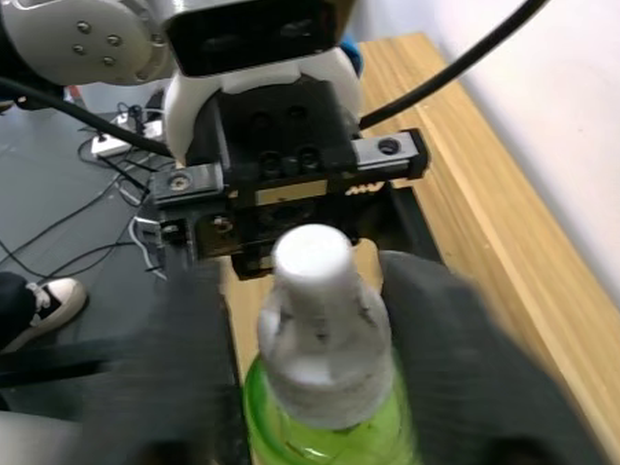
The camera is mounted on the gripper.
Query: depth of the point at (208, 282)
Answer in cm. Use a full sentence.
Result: The range from the camera to the point at (208, 282) is 8.6 centimetres.
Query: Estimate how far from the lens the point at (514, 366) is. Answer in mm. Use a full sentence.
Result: The camera sees the point at (514, 366) at a depth of 72 millimetres.
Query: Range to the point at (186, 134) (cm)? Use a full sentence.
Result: The point at (186, 134) sits 17.2 centimetres from the camera.
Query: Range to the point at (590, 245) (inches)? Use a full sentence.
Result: The depth of the point at (590, 245) is 16.7 inches.
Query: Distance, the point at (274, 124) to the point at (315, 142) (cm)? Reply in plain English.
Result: Straight-line distance, the point at (274, 124) to the point at (315, 142): 1.3 centimetres.
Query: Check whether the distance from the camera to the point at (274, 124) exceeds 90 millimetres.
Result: Yes.
